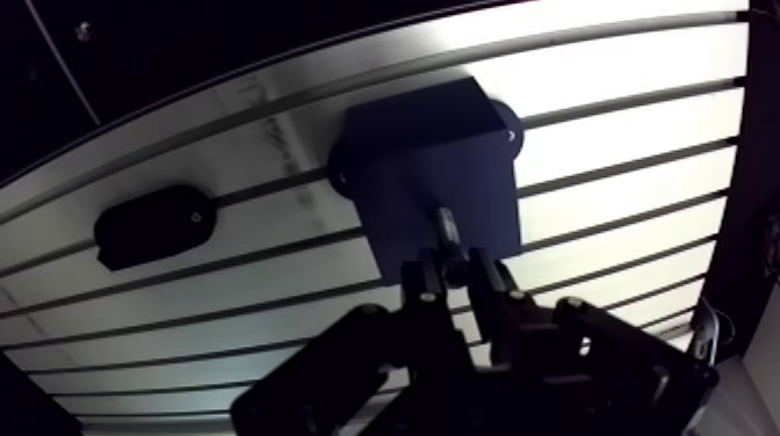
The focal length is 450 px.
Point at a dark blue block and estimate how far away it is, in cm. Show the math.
Location: (435, 162)
Endpoints: (349, 200), (514, 161)
Span in pixels = √((514 - 349)² + (200 - 161)²) = 170 px
True span ≈ 7.6 cm
Distance = focal length × true span / span in pixels = 450 × 7.6 / 170 = 20.1 cm
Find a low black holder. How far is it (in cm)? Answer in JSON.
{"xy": [154, 226], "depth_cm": 27.6}
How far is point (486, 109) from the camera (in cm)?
19.9
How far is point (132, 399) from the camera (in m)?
0.440
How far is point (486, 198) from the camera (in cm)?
20.2
